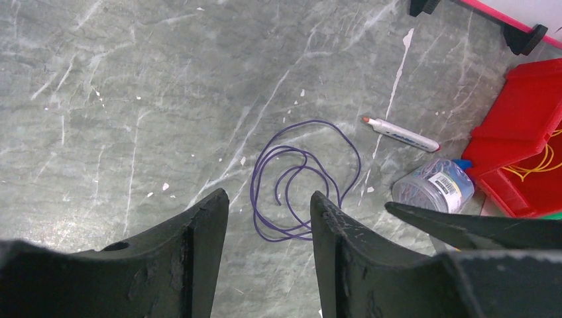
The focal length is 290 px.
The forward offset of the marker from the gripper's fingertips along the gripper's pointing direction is 5.1 in.
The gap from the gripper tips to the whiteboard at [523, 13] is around 13.7 in.
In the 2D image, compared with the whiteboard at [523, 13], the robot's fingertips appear lower.
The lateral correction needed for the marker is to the right.
